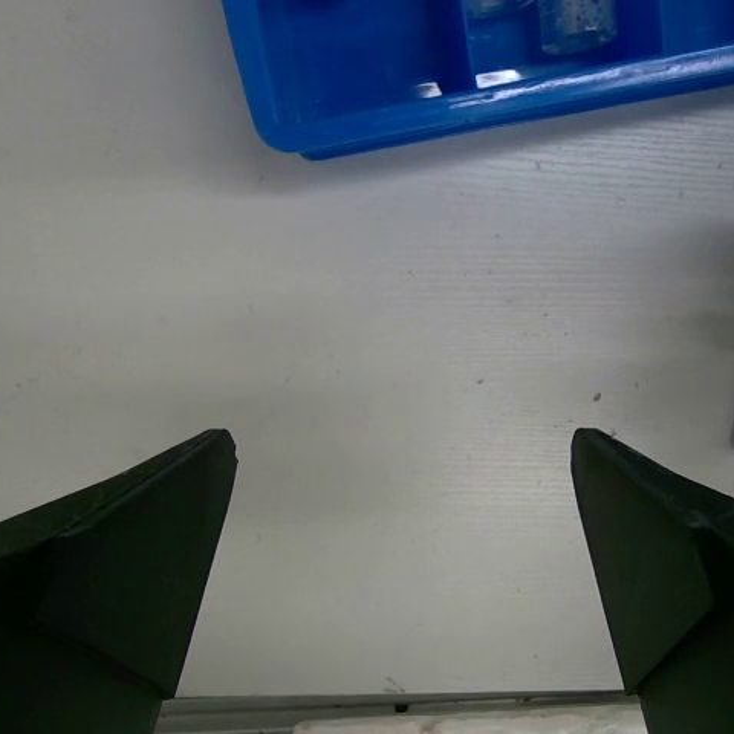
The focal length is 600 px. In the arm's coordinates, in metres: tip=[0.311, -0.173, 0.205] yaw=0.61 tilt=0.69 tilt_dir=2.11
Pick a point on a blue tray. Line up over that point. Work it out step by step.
Blue tray: at (344, 77)
Spot straight below the gripper: (392, 336)
Gap right in the picture ≈ -0.022 m
Gap up in the picture ≈ 0.135 m
Picture right, in the arm's axes = (cos(yaw), sin(yaw)) = (cos(0.61), sin(0.61)) = (0.820, 0.573)
Picture up, in the arm's axes = (-sin(yaw), cos(yaw)) = (-0.573, 0.820)
Move = gap right × picture right + gap up × picture up = -0.022 × (0.820, 0.573) + 0.135 × (-0.573, 0.820) = (-0.095, 0.098) m
Target = tip + move = (0.311, -0.173) + (-0.095, 0.098) = (0.216, -0.075) m
Length of the move = √((-0.095)² + 0.098²) = 0.136 m
Lined up before the move (within 0.02 m)? 0.136 ≥ 0.02, so no
